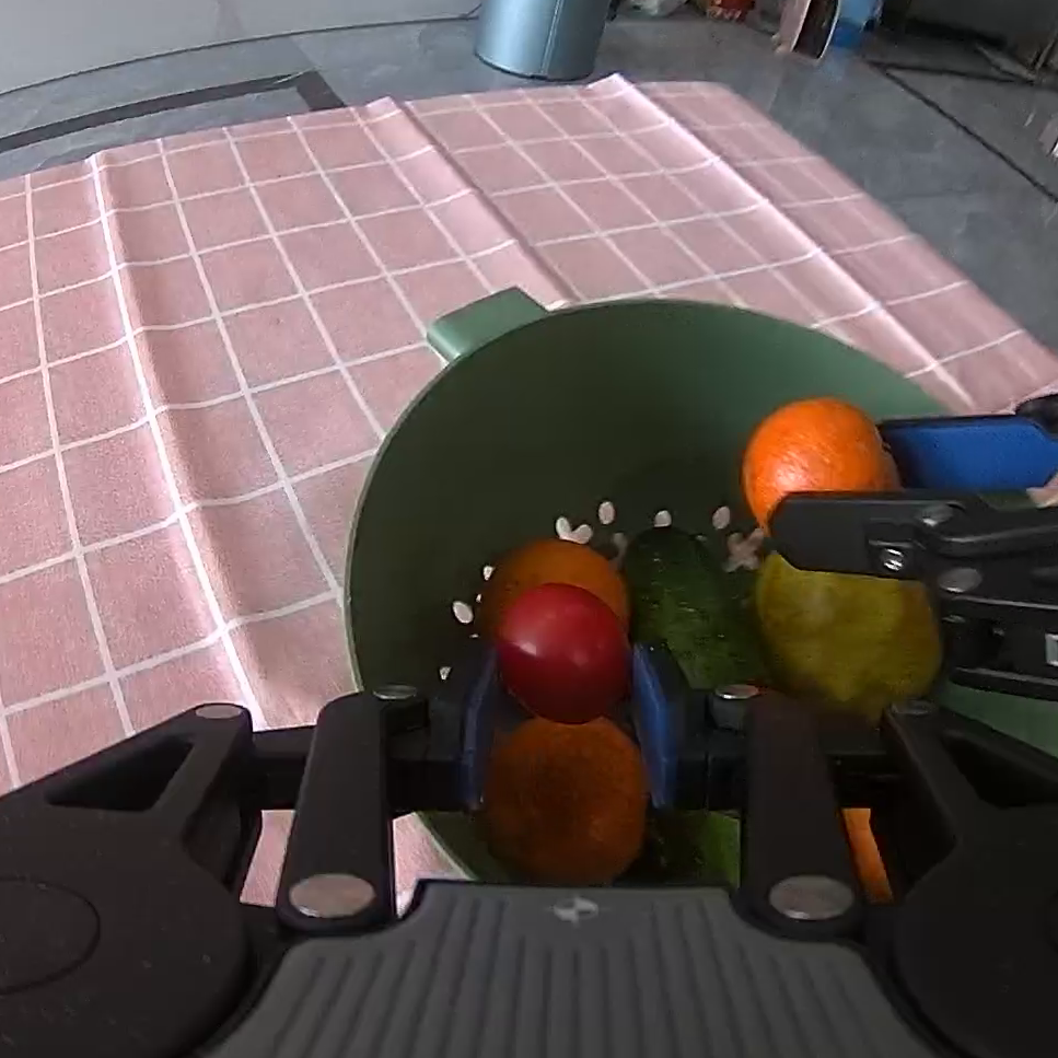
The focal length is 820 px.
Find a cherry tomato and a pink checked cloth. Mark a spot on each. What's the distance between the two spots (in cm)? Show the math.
Cherry tomato: pixel (561, 648), depth ≈ 13.8 cm
Pink checked cloth: pixel (33, 455), depth ≈ 24.3 cm
Difference in the image plane ≈ 19.3 cm
Depth difference = 24.3 - 13.8 = 10.5 cm
Distance = sqrt(difference in the image plane^2 + depth difference^2) = sqrt(19.3^2 + 10.5^2) = 22.0 cm
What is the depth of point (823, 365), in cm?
24.4
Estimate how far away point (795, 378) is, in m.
0.248
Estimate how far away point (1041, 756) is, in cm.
7.8
